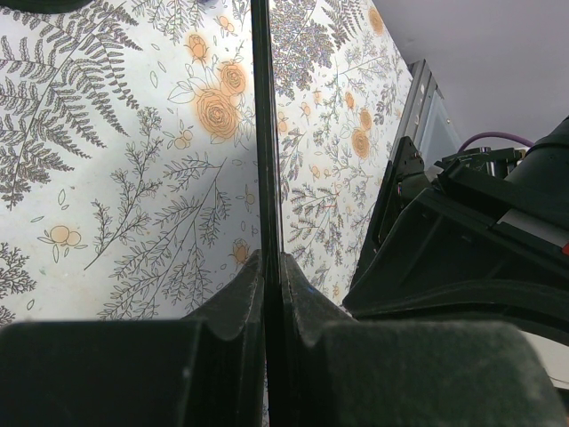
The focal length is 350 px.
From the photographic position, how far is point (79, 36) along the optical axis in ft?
0.725

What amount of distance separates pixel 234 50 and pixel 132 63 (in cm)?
10.2

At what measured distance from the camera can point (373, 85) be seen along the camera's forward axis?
48.8cm

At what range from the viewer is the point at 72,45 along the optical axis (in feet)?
0.713

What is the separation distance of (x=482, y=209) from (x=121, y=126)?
0.224 metres

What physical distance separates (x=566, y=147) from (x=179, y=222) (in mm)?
232

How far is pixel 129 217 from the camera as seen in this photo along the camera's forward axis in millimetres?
231

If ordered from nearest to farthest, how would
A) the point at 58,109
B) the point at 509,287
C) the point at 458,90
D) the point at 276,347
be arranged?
the point at 276,347
the point at 509,287
the point at 58,109
the point at 458,90

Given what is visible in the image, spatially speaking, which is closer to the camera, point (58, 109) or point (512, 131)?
point (58, 109)

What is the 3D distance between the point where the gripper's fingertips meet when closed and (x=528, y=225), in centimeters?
11.3

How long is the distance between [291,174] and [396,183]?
20.3 cm

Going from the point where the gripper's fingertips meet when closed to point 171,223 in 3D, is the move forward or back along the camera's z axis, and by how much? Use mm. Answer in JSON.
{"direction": "forward", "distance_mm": 102}

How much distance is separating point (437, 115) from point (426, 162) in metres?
0.128

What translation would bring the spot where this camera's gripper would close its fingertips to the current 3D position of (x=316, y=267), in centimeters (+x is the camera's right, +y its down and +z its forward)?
(4.1, 3.4, 20.8)

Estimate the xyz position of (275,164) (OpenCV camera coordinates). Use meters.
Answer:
(-0.001, -0.017, 0.110)

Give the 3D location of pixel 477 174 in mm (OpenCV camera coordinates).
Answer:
(101, -21, 175)

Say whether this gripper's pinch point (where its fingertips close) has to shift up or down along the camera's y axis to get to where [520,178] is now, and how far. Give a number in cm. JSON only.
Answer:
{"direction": "up", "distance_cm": 3.7}

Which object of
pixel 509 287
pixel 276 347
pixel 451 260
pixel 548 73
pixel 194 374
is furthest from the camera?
pixel 548 73

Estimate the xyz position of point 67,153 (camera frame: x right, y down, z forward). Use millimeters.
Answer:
(-127, -38, 209)

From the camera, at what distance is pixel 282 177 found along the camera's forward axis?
1.107 ft

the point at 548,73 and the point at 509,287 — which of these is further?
the point at 548,73

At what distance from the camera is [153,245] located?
0.240m

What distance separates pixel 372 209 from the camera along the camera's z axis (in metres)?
0.449

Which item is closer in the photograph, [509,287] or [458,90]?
[509,287]

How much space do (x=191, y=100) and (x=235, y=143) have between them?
0.165 ft

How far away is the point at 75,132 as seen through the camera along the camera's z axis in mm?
213

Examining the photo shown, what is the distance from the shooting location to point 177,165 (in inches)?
10.23
